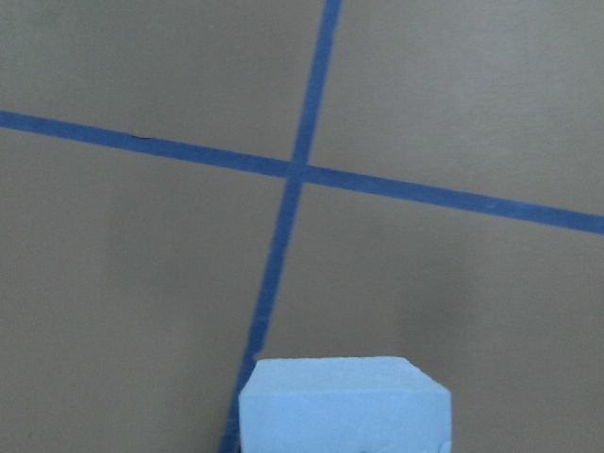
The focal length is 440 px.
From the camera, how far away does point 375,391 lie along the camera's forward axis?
0.414 ft

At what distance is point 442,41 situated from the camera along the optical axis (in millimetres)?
248

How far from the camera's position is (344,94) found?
0.811ft

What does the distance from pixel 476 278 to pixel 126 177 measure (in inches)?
7.86

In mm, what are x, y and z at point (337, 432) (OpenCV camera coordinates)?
(10, 59, 123)

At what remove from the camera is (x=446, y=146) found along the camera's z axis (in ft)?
0.79

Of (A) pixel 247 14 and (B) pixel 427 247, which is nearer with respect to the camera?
(B) pixel 427 247

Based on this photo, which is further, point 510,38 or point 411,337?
point 510,38

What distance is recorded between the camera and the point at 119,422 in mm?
229

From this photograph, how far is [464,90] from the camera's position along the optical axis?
9.59 inches

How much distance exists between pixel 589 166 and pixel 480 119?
0.204 ft

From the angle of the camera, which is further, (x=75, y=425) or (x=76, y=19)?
(x=76, y=19)

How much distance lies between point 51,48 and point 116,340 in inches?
7.04

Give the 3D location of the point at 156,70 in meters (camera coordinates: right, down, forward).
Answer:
(-0.086, -0.091, 0.256)

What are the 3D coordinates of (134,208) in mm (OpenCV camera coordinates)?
(-94, -9, 245)

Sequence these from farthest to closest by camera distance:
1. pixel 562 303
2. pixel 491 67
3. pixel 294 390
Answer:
pixel 491 67 > pixel 562 303 > pixel 294 390

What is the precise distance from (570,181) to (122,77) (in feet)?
0.85

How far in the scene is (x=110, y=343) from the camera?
0.770 ft

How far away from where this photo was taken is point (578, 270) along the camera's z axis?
0.23 meters

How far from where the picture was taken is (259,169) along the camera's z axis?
243mm

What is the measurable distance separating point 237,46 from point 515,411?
0.25 meters

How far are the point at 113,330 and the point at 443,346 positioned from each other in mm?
175

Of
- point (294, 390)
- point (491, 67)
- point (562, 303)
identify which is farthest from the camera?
point (491, 67)
